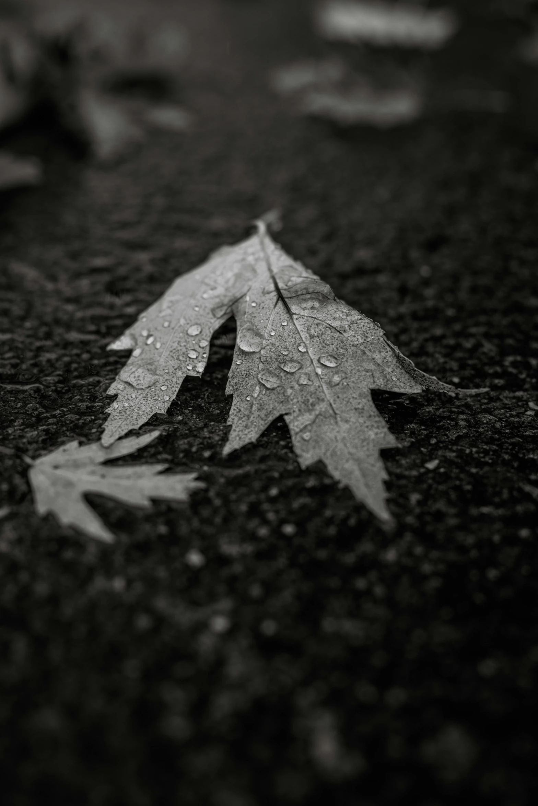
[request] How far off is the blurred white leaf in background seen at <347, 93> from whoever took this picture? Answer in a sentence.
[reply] I'd say 40.3cm.
